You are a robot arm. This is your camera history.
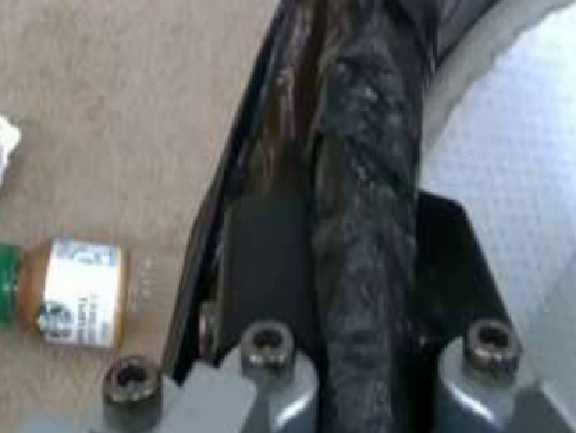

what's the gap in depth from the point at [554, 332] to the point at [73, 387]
27.1 cm
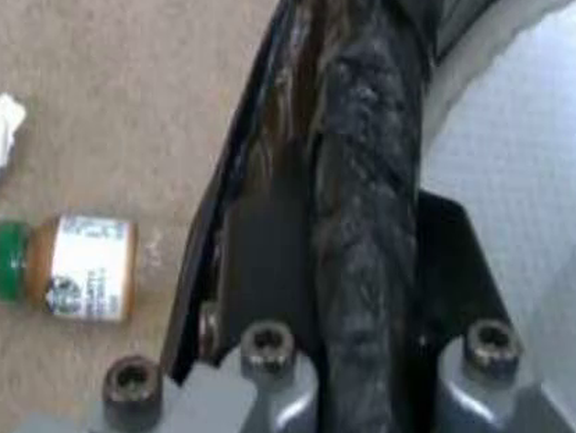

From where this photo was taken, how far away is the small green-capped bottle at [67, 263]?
43.7 cm
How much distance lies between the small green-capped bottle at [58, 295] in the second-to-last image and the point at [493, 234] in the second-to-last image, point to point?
32.8 cm
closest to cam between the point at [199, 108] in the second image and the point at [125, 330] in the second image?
the point at [125, 330] in the second image
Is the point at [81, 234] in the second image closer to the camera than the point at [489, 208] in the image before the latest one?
nope
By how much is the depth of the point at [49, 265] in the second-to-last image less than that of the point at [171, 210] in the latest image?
8.7 cm
